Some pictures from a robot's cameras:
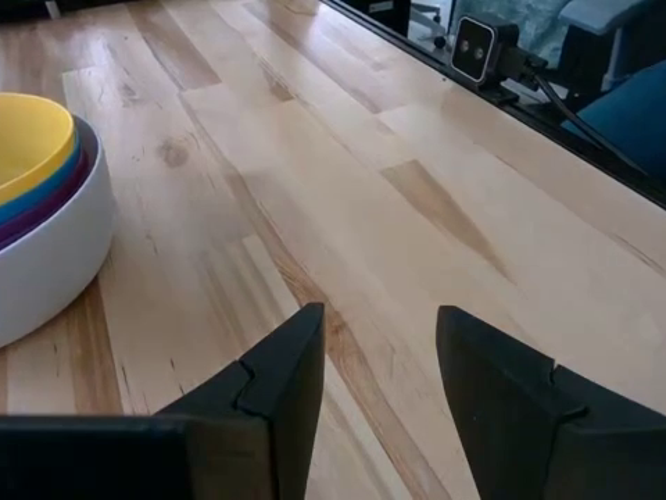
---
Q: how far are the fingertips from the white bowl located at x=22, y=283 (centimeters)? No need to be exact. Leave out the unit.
16
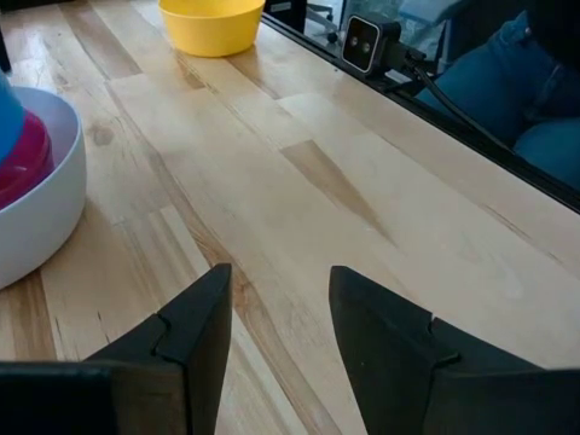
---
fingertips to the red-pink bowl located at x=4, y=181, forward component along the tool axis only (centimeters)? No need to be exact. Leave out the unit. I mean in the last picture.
10
